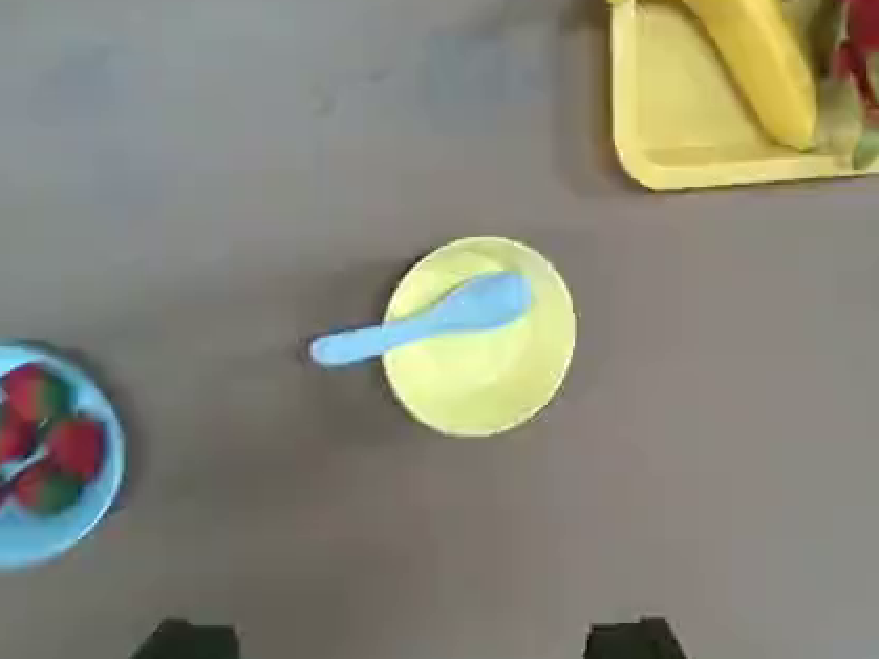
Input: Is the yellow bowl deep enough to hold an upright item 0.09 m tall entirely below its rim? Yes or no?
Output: No.
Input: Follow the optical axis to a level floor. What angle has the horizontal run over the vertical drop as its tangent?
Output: 19°.
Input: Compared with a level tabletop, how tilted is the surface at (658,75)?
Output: 1°.
